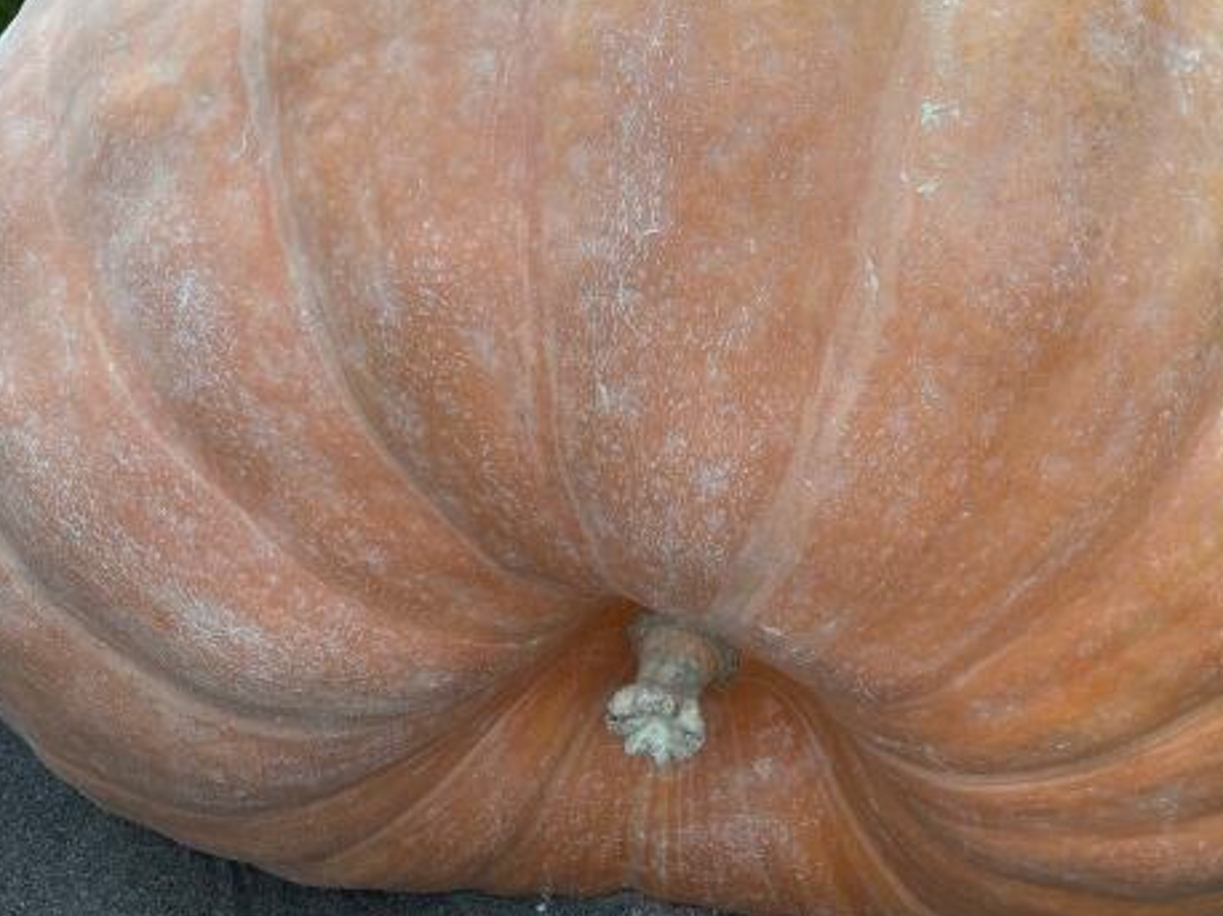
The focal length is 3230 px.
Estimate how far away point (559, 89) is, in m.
2.105
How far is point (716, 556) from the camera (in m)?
2.109
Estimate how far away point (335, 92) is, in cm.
216.1
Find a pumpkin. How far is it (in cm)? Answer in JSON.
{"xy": [743, 337], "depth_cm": 207.8}
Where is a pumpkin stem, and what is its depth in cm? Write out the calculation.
Pixel: (668, 690)
Edges: (647, 754), (687, 626)
Size in pixels = √((687 - 647)² + (754 - 626)²) = 134 px
Physical size ≈ 9.3 cm
Depth = focal length · physical size / size in pixels = 3230 · 9.3 / 134 = 224.2 cm
